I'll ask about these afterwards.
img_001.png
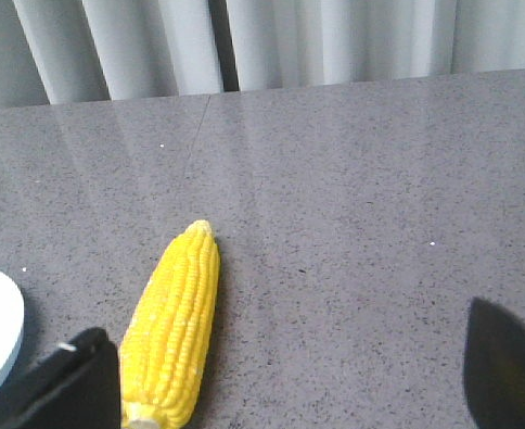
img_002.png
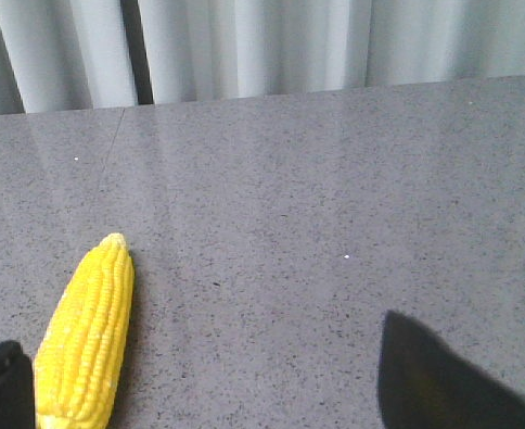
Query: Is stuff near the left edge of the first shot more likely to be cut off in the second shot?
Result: Yes.
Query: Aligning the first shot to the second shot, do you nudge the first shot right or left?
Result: Left.
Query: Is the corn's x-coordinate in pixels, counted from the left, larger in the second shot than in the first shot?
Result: No.
